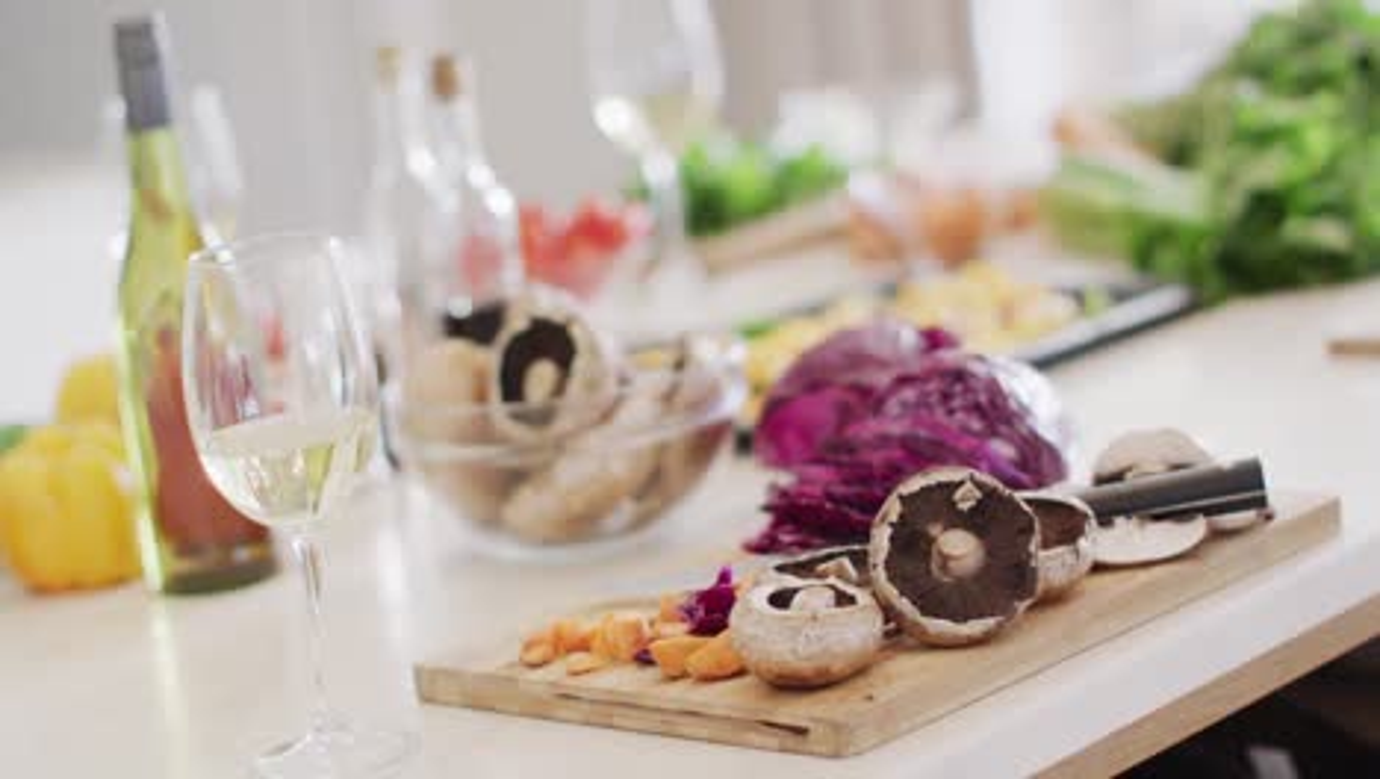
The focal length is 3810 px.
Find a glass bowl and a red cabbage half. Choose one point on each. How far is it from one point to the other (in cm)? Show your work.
Glass bowl: pixel (579, 461), depth: about 209.2 cm
Red cabbage half: pixel (894, 429), depth: about 197.5 cm
Gap across the image: about 16.8 cm
Depth gap = 209.2 - 197.5 = 11.7 cm
Distance = sqrt(gap across the image^2 + depth gap^2) = sqrt(16.8^2 + 11.7^2) = 20.5 cm
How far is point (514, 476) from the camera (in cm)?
210.8
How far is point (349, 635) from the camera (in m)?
2.01
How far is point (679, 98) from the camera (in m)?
2.89
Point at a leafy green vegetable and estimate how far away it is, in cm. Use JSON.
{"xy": [747, 181], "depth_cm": 323.7}
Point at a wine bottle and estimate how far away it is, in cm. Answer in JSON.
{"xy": [151, 346], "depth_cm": 213.3}
